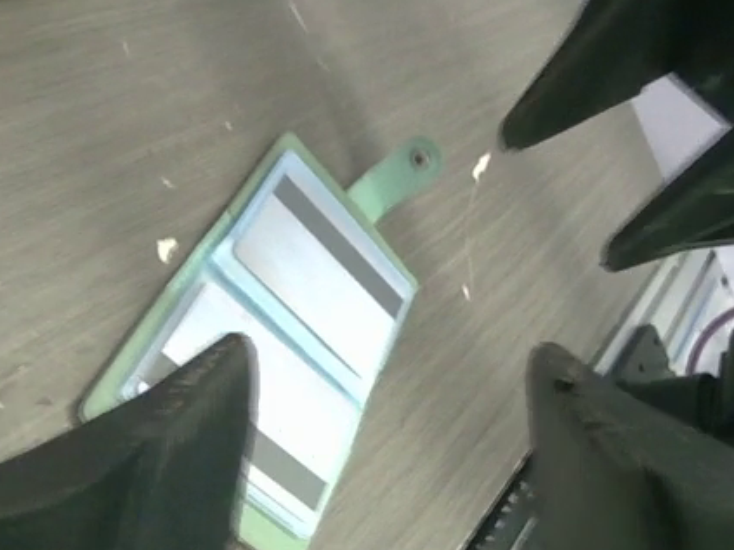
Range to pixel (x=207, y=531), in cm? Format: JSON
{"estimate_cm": 9.8}
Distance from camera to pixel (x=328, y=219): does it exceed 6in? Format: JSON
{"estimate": true}
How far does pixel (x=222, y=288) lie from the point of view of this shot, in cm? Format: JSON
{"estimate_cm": 29.0}
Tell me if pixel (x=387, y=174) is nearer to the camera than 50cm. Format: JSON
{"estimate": true}
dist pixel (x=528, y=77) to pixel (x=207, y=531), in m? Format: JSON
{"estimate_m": 0.488}
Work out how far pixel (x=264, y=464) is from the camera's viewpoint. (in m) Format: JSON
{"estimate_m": 0.280}
